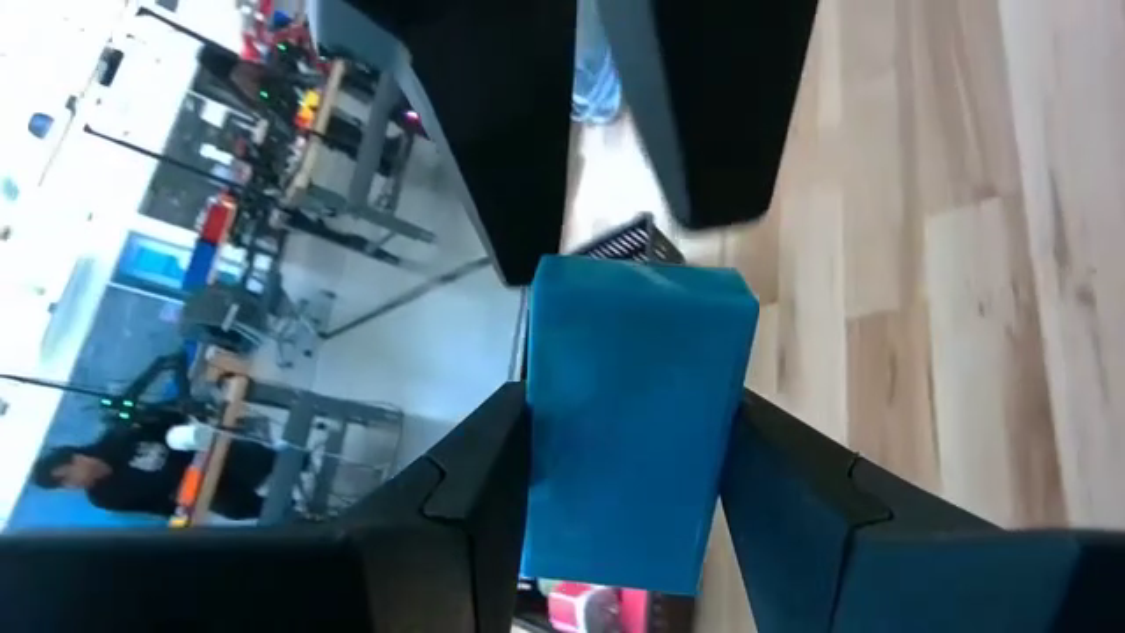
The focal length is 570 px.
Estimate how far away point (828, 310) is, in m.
0.333
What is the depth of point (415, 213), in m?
3.843
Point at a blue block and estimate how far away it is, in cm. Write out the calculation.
Pixel: (642, 327)
Edges: (532, 412), (728, 434)
Apparent size = √((728 - 532)² + (434 - 412)²) = 197 px
Physical size ≈ 3.2 cm
Distance from the camera = focal length × physical size / apparent size = 570 × 3.2 / 197 = 9.3 cm
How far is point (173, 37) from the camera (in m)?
3.234
